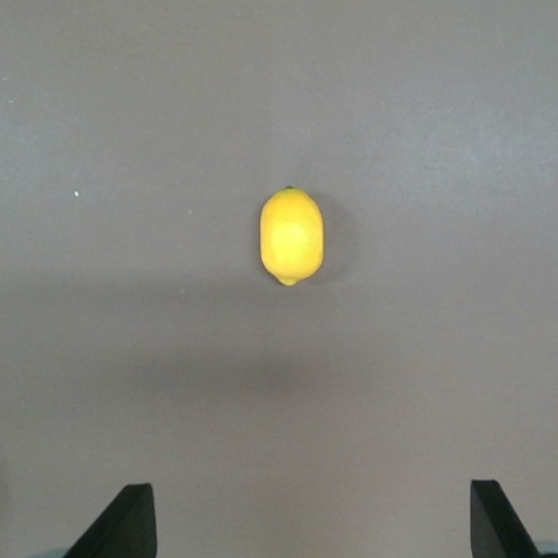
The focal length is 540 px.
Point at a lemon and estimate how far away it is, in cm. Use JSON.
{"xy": [291, 223], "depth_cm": 48.3}
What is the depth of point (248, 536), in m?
0.598
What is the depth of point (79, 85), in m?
0.526
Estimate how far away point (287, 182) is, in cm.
53.6
